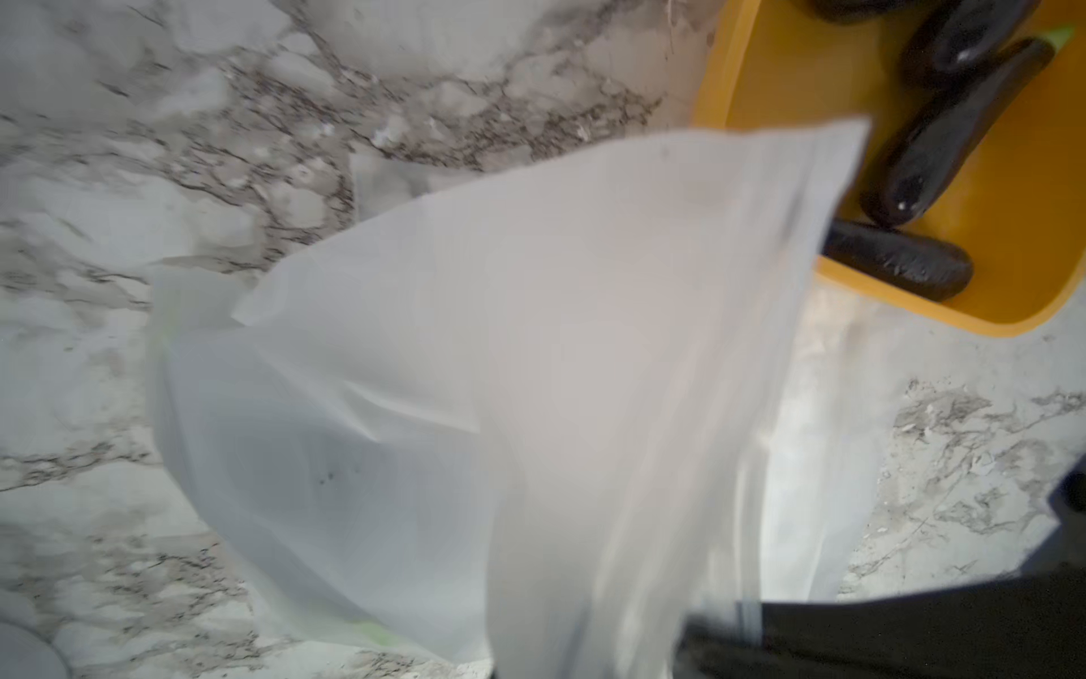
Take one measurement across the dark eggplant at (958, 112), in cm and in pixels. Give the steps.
Physical span: about 3.5 cm
Endpoints: (938, 95), (984, 133)
Span in the image = sqrt((984 - 938)^2 + (133 - 95)^2) = 60 px
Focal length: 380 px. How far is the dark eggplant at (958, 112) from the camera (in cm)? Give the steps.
Depth = focal length * physical span / span in the image = 380 * 3.5 / 60 = 22.2 cm
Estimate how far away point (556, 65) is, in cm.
23.2
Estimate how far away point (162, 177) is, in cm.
21.3
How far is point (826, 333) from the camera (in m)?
0.289
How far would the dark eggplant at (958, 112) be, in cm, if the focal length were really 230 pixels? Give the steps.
Depth = focal length * physical span / span in the image = 230 * 3.5 / 60 = 13.4 cm
